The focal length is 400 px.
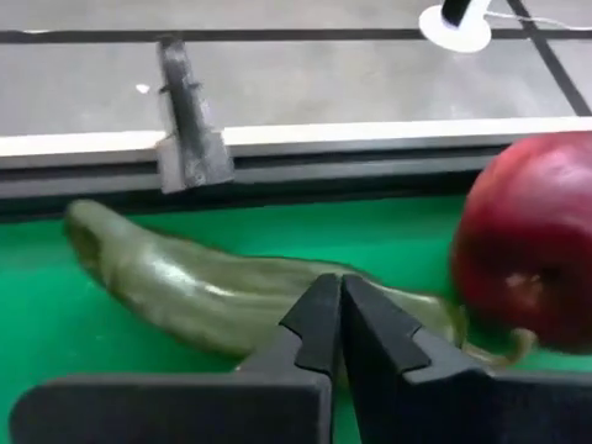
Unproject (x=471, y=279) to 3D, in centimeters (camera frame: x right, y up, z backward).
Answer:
(5.6, -1.8, -12.4)

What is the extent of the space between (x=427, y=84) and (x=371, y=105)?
21.7 centimetres

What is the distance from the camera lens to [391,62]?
4.266ft

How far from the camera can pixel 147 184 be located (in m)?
0.156

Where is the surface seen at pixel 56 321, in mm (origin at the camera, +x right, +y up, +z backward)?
(-84, -35, -141)

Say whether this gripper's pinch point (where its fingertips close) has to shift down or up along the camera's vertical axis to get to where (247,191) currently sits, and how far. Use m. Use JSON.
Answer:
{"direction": "up", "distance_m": 0.033}

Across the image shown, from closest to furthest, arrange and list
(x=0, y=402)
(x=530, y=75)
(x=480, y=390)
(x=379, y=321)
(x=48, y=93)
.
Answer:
1. (x=480, y=390)
2. (x=379, y=321)
3. (x=0, y=402)
4. (x=48, y=93)
5. (x=530, y=75)

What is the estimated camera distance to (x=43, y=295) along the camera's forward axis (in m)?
0.145

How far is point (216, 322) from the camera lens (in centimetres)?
11.6

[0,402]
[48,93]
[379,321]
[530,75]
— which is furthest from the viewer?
[530,75]

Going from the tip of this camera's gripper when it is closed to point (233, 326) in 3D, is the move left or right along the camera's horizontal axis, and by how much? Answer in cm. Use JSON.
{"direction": "left", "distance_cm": 3.1}

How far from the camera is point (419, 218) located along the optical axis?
0.169m

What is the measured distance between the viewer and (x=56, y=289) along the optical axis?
0.481 ft

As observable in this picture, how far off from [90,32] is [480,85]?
1.249m

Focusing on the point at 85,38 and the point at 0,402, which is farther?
the point at 85,38

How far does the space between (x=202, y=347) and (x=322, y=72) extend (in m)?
1.251

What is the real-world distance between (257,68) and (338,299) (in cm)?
126.0

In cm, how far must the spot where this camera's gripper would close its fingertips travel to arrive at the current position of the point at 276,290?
2.3

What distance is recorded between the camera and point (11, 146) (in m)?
0.159

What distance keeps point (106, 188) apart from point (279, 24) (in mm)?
1343

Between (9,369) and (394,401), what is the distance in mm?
132

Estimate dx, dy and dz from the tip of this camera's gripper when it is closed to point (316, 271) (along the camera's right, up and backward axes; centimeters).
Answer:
(-0.6, 0.4, -1.8)

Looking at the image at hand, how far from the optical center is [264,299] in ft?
0.393

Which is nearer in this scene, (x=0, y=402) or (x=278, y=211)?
(x=0, y=402)

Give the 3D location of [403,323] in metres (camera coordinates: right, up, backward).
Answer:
(0.021, -0.019, -0.075)

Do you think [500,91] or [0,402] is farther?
[500,91]

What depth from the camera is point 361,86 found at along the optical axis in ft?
4.038
